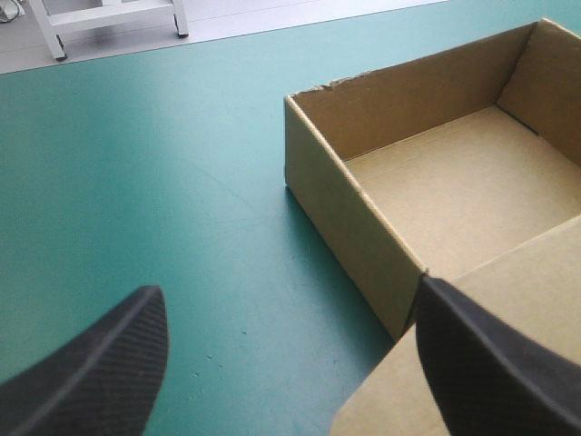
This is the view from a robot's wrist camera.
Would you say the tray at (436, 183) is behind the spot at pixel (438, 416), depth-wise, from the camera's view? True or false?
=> True
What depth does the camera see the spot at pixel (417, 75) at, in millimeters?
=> 421 millimeters
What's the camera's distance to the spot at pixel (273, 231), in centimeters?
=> 40.2 centimeters
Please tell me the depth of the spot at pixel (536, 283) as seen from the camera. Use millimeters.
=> 265 millimeters
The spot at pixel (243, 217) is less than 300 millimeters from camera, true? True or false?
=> False
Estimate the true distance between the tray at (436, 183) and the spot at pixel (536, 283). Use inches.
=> 7.0 inches
